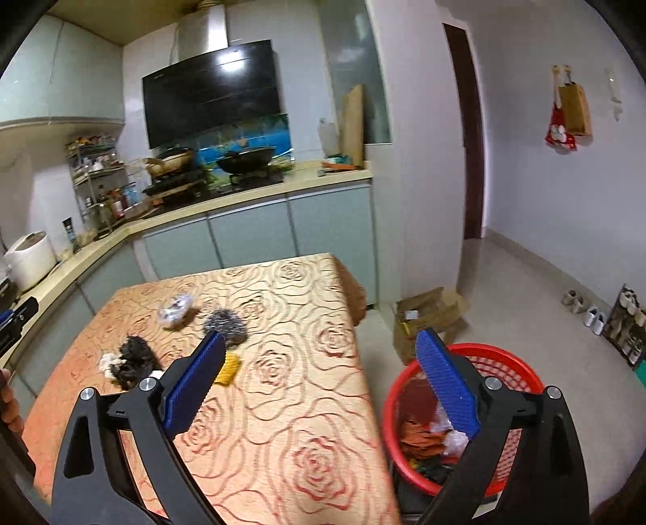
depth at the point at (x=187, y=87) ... 40 in.
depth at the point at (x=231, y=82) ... 43 in.
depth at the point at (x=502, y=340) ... 39 in.
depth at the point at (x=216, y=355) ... 4 in.
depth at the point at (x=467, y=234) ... 80 in.
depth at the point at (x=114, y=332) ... 15 in.
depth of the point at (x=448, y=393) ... 3 in.
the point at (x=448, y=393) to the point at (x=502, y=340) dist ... 52 in.
